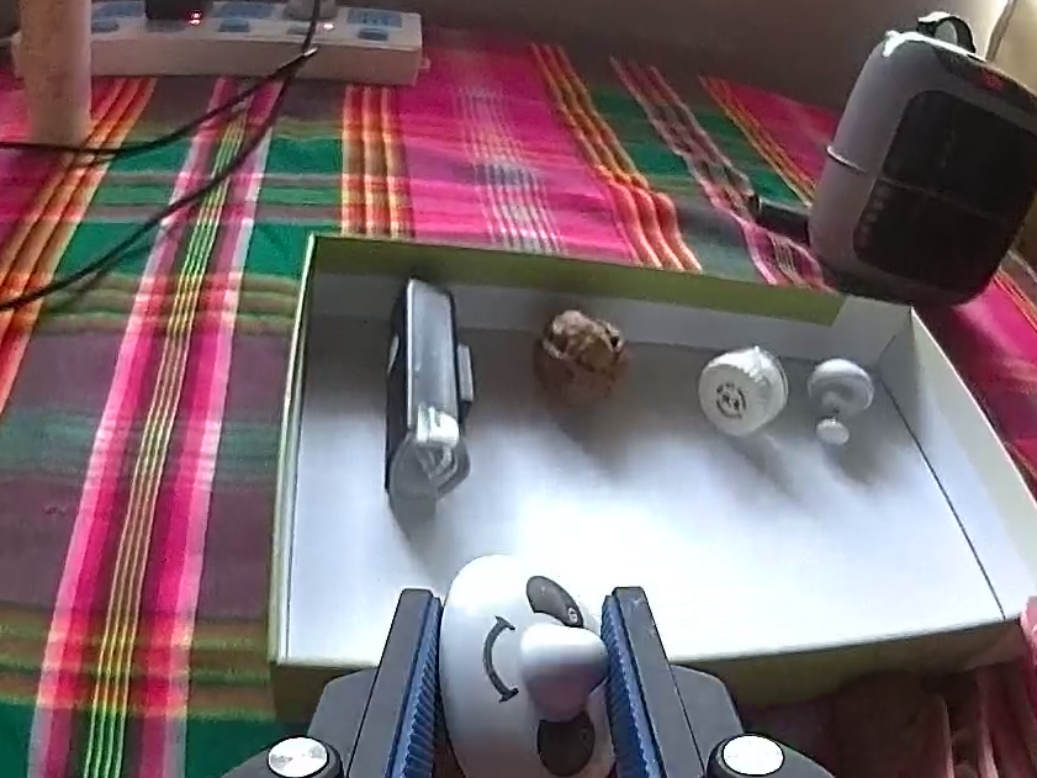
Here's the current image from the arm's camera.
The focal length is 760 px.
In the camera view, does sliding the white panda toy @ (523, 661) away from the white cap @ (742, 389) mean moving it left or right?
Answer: left
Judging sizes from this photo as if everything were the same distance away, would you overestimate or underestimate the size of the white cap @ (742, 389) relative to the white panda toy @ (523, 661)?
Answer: underestimate
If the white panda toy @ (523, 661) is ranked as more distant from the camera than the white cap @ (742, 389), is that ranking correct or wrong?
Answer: wrong
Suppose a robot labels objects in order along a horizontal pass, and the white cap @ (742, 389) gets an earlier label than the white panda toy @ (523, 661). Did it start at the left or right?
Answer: right
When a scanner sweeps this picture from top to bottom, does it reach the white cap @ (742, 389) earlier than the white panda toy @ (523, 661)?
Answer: yes
